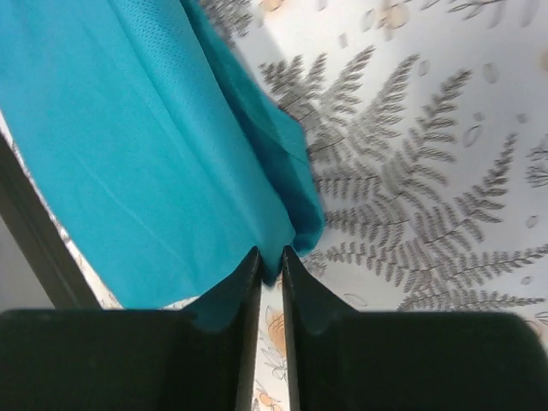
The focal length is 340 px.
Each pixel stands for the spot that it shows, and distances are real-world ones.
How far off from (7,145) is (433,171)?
1.301ft

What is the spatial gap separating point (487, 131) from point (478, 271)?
6.0 centimetres

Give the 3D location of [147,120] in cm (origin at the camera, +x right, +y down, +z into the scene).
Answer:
(-7.4, -5.2, 19.6)

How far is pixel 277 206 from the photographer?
0.15 meters

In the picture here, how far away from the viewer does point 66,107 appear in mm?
228

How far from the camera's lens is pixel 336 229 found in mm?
173

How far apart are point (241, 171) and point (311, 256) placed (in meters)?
0.07

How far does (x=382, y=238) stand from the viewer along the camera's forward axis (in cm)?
16.1

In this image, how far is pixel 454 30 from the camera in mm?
119

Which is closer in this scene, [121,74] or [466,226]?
[466,226]

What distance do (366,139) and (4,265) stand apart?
1.816 ft

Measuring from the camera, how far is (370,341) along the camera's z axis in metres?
0.03

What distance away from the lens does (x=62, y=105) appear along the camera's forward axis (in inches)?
9.00

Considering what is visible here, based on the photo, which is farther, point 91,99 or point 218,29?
point 91,99

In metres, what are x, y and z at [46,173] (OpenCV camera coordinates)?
(-0.185, -0.029, 0.271)

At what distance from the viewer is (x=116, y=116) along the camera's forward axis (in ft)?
0.68

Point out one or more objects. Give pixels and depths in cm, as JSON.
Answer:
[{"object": "teal cloth", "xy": [137, 145], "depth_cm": 20.7}]

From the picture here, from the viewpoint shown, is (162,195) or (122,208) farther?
(122,208)
